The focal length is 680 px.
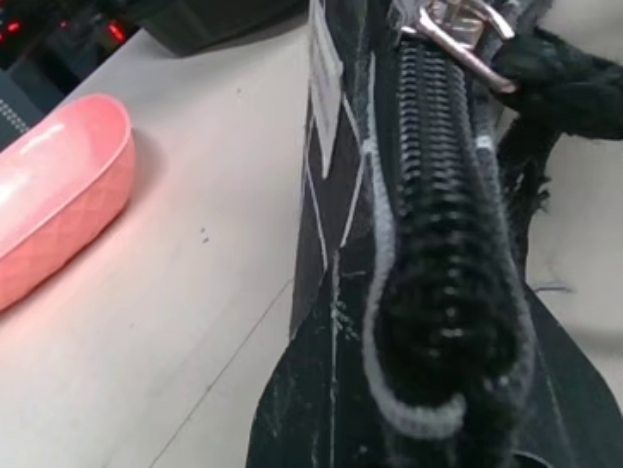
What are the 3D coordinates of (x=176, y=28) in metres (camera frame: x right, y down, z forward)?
(-0.092, -0.139, 0.458)

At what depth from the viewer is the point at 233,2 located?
1.325ft

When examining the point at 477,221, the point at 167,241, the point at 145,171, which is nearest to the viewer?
the point at 477,221

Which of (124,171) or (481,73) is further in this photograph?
(124,171)

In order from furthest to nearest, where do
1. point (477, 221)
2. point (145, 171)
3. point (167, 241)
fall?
point (145, 171), point (167, 241), point (477, 221)

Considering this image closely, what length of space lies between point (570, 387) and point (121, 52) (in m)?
0.603

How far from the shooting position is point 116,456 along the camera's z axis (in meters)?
0.210

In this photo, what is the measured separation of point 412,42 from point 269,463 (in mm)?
46

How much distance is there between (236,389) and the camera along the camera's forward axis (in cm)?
20.2

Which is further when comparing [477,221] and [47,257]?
[47,257]

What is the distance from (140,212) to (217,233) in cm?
7.6

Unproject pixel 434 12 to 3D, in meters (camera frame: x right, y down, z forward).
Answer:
(0.013, -0.024, 0.073)

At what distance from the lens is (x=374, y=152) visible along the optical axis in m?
0.068

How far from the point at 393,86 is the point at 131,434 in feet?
0.582

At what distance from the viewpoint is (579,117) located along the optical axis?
0.071 m

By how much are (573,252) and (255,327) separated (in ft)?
0.335

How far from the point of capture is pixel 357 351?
68 millimetres

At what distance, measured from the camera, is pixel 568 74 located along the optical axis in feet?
0.231

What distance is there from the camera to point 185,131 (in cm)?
38.5

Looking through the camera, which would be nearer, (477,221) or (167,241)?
(477,221)

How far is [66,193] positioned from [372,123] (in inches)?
13.78

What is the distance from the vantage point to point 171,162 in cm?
36.3

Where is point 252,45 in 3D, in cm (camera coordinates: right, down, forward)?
(-3.8, -11.9, 42.6)
